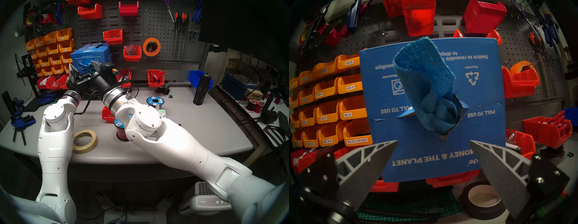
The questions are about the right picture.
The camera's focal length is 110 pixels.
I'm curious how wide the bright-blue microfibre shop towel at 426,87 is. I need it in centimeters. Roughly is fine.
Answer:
4cm.
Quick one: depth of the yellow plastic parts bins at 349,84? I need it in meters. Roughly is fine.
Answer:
0.28m.
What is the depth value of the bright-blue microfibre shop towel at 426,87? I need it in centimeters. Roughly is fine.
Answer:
9cm.
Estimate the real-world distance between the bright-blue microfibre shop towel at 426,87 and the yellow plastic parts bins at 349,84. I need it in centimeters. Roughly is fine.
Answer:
30cm.
